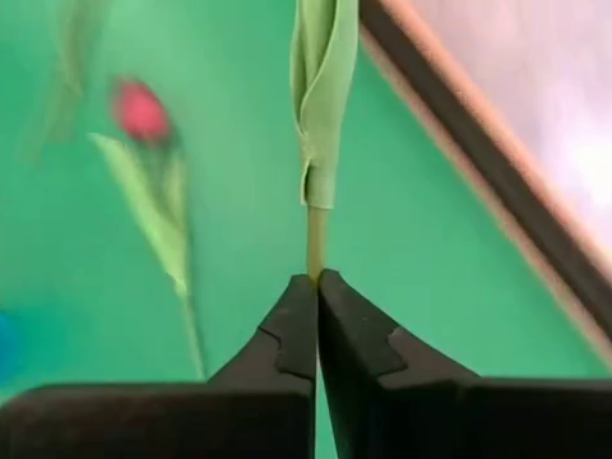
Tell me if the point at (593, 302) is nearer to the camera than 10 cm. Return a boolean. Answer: False
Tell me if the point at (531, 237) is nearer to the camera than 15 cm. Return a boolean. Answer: False
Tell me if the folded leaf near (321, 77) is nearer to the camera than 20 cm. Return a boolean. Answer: True
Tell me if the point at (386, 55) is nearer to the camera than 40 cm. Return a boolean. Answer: True
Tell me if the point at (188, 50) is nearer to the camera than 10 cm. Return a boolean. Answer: False
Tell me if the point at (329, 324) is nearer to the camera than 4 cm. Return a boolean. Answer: False
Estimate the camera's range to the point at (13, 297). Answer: Close to 28.1 cm.
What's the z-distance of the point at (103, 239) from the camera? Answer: I'd say 28.8 cm.
